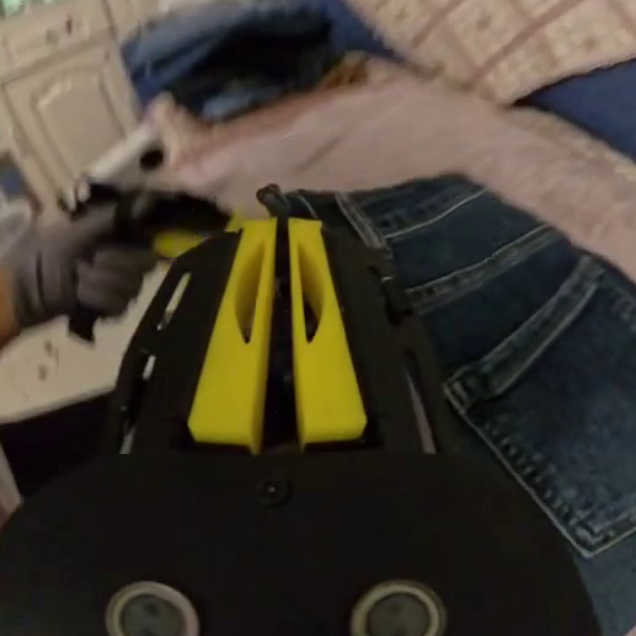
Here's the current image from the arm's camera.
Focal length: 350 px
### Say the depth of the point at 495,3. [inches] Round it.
It's roughly 22 in from the lens.

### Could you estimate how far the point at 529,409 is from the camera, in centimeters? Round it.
I'd say 30 cm.

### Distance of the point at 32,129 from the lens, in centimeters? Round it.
Roughly 126 cm from the viewpoint.

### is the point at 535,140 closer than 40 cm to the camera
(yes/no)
no

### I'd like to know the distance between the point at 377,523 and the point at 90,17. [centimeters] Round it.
207 cm

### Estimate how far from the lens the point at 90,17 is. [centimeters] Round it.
102 cm, roughly.

